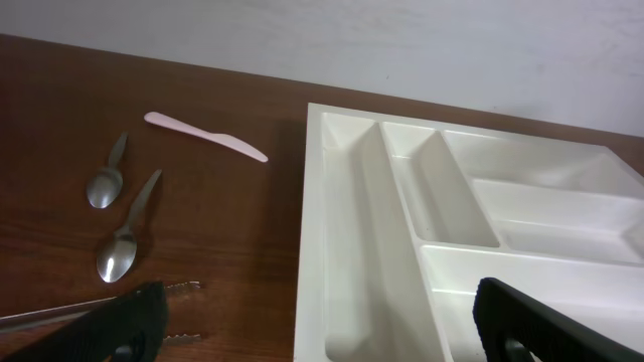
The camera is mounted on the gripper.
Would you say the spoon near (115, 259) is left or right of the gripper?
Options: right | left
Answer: left
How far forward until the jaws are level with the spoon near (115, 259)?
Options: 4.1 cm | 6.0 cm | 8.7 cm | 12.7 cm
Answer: 12.7 cm
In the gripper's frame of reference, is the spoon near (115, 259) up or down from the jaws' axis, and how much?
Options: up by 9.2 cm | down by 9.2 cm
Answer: down by 9.2 cm
